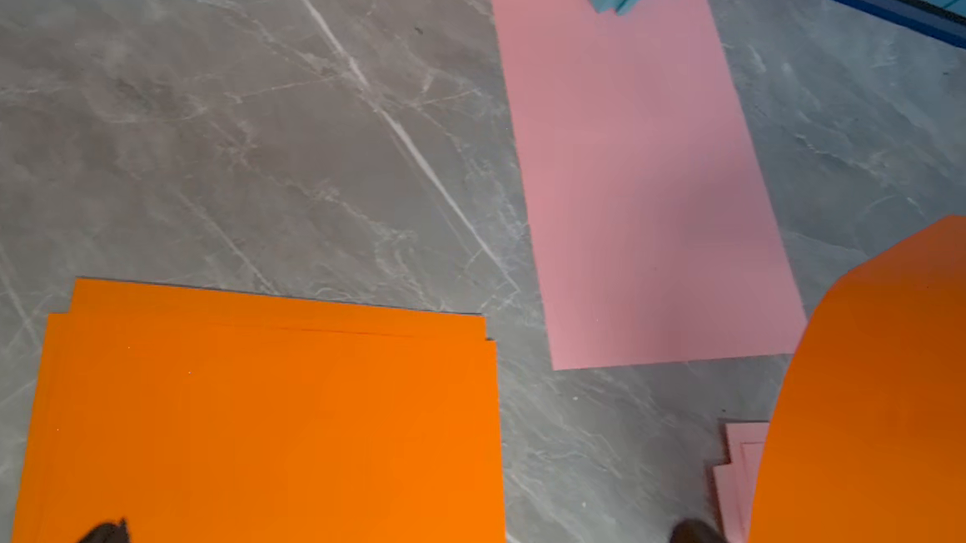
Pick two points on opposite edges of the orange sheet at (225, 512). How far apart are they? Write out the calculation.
Real size ~ 21.8 cm
Opposite edges: (17, 512), (502, 512)
Size in the image = 502 - 17 = 485 px
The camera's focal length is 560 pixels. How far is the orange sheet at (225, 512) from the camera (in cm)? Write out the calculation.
Distance = focal length * real size / size in the image = 560 * 21.8 / 485 = 25.2 cm
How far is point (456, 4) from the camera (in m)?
0.39
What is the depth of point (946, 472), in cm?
17.8
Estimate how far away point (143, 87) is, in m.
0.30
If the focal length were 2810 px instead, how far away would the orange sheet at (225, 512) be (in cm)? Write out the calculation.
Distance = focal length * real size / size in the image = 2810 * 21.8 / 485 = 126.3 cm
